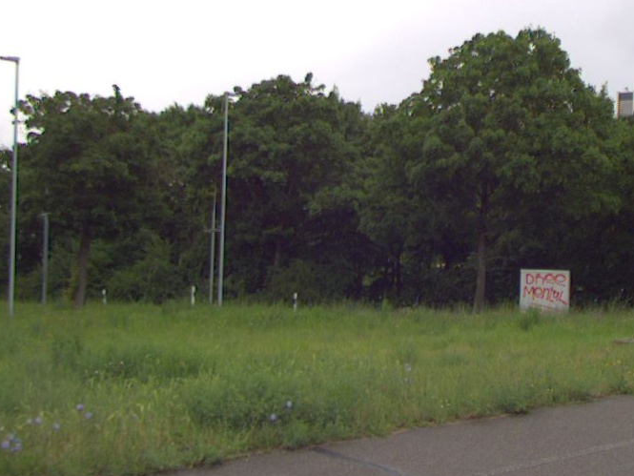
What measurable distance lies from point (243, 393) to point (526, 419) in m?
2.54

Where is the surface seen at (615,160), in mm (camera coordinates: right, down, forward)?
(12761, -3184, 40256)

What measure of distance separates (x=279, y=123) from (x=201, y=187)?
694 centimetres

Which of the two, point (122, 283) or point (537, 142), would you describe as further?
point (122, 283)

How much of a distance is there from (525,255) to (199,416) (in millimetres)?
45382

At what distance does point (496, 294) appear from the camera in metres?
51.8

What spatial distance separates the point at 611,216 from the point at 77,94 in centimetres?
2627

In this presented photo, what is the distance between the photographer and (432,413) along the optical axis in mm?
7979

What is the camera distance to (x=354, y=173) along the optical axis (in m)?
50.1

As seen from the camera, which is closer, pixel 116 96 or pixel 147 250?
pixel 116 96

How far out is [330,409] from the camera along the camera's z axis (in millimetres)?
7449

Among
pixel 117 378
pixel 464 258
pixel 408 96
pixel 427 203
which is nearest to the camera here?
pixel 117 378

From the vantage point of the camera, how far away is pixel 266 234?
49.6m

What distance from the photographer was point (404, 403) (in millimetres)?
8095

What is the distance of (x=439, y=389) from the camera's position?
9302mm

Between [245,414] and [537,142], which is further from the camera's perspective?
[537,142]

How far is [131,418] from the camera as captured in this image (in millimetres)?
7192

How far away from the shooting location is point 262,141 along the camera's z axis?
155ft

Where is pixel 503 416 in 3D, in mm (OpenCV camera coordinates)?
(1635, 1502, 8182)

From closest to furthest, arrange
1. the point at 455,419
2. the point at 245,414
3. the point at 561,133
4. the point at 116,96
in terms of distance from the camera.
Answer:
1. the point at 245,414
2. the point at 455,419
3. the point at 116,96
4. the point at 561,133

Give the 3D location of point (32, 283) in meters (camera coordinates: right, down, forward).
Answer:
(-18.12, 2.84, 60.97)

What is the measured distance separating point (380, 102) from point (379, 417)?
167 feet

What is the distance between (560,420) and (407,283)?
4735cm
